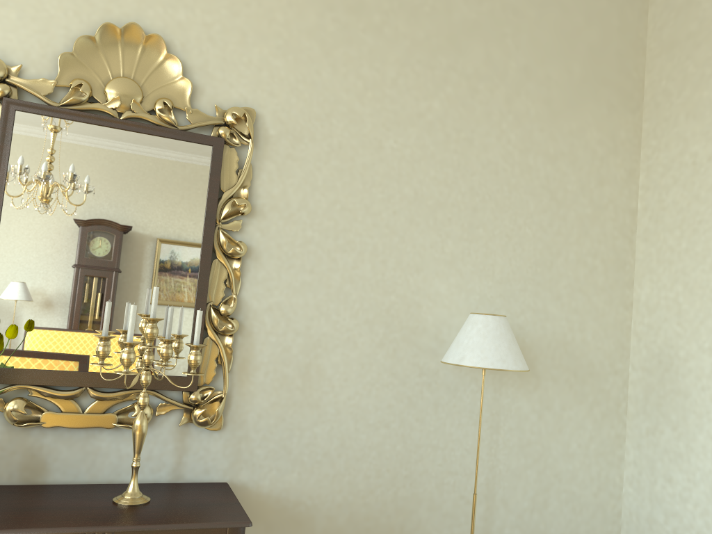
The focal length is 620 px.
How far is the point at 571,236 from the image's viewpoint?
328 centimetres

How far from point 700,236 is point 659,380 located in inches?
30.1

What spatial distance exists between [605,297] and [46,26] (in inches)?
116

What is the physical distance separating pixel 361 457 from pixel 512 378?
0.87 metres

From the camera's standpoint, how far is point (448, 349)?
2.98 meters

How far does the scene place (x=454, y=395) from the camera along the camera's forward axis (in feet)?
9.78

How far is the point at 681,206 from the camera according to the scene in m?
3.19

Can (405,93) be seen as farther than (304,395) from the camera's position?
Yes

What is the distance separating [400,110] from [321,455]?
163 cm

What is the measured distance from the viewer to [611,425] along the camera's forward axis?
333 centimetres

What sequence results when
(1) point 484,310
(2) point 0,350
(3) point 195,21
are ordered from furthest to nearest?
(1) point 484,310 > (3) point 195,21 > (2) point 0,350

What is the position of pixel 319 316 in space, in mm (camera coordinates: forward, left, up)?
(2749, 163, -219)

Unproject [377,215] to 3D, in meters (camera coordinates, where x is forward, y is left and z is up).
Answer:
(2.87, -0.10, 0.24)

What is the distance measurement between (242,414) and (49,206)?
44.3 inches

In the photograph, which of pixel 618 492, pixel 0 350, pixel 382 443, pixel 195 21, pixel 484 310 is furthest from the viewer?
pixel 618 492

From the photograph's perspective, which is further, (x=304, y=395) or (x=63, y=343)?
(x=304, y=395)

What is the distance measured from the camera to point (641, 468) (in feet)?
10.6

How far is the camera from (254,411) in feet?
8.61

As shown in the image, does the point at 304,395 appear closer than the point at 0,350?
No

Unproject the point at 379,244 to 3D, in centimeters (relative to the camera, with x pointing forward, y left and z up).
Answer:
(287, -11, 11)

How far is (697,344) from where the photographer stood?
3.01m

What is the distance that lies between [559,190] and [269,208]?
1.57 meters

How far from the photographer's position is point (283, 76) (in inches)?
108
